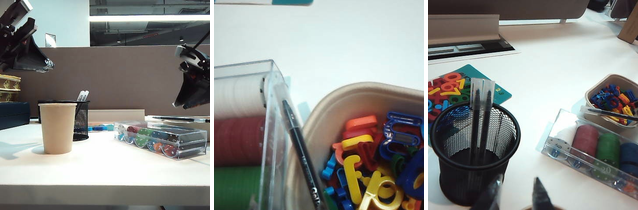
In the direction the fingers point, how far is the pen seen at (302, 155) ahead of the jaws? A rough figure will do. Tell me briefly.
About 4 cm along the axis.

